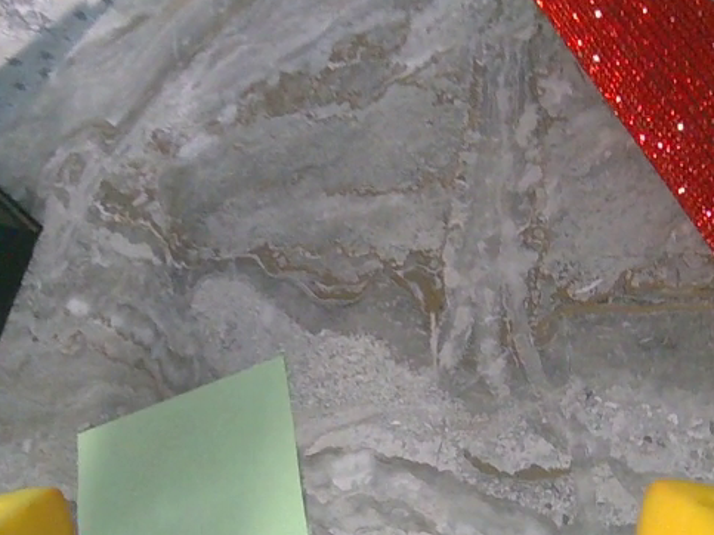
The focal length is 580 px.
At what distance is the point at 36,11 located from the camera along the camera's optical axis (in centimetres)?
50.2

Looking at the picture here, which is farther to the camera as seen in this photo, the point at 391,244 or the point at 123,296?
the point at 123,296

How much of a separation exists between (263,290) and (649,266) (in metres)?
0.18

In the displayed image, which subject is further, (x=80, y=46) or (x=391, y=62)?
(x=80, y=46)

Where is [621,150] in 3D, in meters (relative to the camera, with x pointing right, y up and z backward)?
(0.095, 0.042, -0.209)

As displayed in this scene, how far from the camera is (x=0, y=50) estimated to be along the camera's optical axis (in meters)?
0.53

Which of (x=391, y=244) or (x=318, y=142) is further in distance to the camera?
(x=318, y=142)

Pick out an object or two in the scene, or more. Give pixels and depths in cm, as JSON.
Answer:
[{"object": "red tube", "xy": [704, 132], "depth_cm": 15.9}]

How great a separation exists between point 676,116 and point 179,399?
27.9cm

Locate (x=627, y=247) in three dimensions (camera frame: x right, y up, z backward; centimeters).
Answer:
(9.3, 0.7, -20.0)

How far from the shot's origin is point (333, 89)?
1.000ft

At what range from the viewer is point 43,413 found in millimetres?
418

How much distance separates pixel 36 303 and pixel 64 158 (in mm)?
123

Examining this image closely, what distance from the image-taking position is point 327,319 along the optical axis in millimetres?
274

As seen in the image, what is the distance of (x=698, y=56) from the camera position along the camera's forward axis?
0.538ft

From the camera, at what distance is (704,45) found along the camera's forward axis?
0.16 m

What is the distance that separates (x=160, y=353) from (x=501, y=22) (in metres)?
0.26

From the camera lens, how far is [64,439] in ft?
1.29
